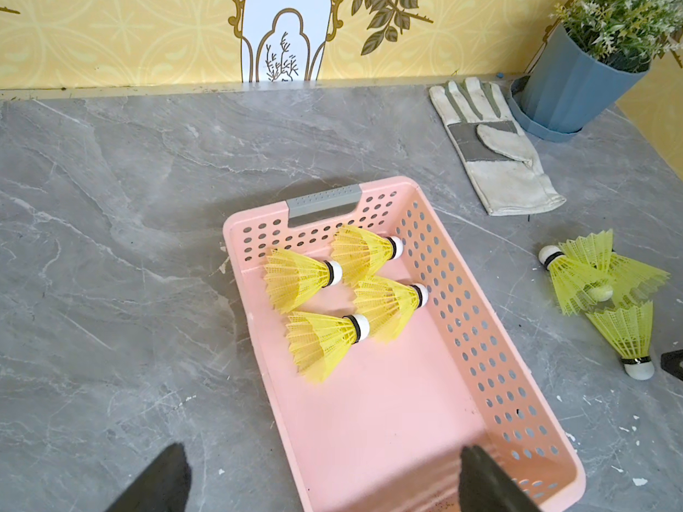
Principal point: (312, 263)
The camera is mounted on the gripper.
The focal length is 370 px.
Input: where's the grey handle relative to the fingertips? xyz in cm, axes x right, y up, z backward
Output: (1.8, 10.2, -27.4)
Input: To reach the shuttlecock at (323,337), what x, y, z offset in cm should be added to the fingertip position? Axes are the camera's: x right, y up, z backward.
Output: (0.6, -1.6, -22.8)
